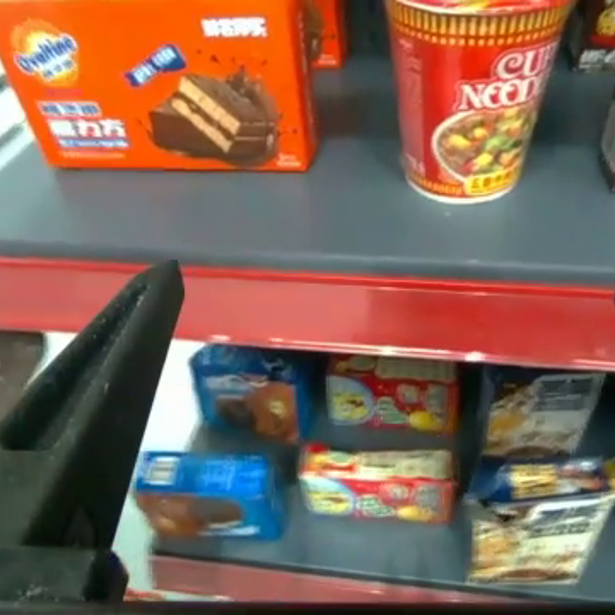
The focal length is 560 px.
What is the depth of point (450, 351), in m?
0.282
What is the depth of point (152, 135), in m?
0.343
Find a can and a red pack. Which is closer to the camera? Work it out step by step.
Can: at (475, 45), depth ≈ 24.3 cm
Red pack: at (392, 392), depth ≈ 67.9 cm
Depths: 24.3 < 67.9
Closer: can
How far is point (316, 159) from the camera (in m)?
0.361
